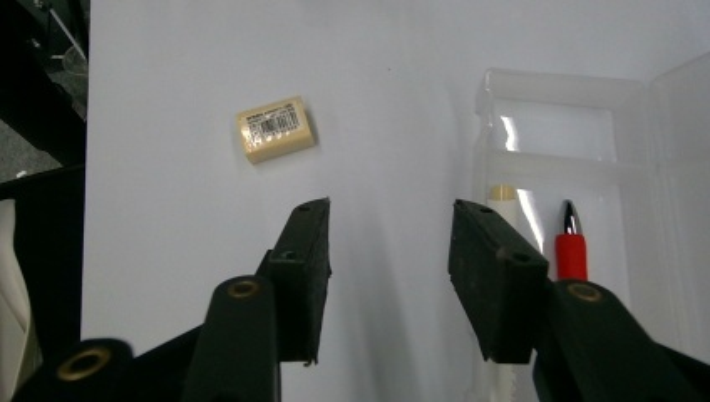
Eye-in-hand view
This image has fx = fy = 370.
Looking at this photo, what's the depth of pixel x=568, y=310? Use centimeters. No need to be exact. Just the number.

6

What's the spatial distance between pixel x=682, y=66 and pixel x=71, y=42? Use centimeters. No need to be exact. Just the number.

128

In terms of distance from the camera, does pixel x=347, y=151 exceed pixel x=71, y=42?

no

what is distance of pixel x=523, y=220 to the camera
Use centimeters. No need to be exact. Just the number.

17

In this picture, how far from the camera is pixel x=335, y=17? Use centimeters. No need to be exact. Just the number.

21

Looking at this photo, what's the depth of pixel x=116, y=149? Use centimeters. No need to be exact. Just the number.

18

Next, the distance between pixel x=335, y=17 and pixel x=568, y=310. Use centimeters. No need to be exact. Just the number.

19

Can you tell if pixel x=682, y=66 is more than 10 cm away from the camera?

yes

